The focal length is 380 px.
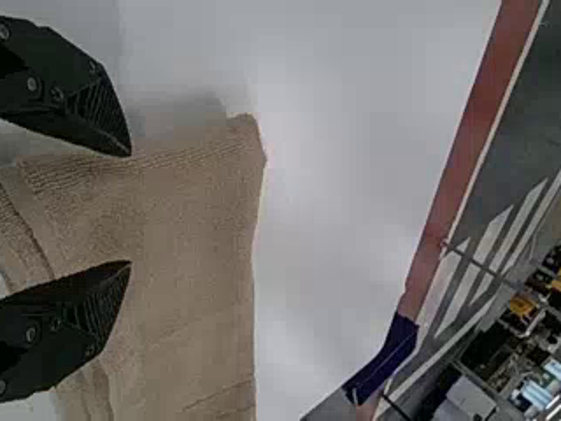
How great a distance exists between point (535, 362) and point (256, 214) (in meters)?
9.703

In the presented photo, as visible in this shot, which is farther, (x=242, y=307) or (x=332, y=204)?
(x=332, y=204)

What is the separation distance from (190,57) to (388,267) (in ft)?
1.636

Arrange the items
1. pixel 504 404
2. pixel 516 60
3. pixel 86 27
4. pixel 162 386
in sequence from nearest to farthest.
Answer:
pixel 86 27
pixel 162 386
pixel 516 60
pixel 504 404

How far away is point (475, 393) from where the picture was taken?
23.989 ft

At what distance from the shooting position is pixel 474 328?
6.949 meters

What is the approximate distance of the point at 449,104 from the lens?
48.5 centimetres

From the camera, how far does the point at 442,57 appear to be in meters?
0.417

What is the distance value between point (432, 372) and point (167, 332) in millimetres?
7264

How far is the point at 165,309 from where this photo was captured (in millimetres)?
313

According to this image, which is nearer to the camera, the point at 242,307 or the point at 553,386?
the point at 242,307

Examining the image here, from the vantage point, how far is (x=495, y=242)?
4.680 m

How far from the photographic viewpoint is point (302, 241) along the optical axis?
42.3 centimetres

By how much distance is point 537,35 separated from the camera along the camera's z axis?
8.368ft

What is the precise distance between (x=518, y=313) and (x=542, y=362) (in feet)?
4.997

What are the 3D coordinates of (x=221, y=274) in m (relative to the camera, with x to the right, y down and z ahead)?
(-0.052, 0.056, 0.332)

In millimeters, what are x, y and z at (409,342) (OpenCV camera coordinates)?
(736, 760, 2205)

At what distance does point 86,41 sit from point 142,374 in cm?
27.4

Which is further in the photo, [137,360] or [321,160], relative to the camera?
[321,160]

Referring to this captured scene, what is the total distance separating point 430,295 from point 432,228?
44.68 inches

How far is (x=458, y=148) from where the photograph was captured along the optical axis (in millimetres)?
2811

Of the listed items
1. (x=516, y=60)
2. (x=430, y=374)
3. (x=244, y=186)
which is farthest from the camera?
(x=430, y=374)

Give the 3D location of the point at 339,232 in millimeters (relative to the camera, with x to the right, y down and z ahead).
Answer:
(71, 27, 467)
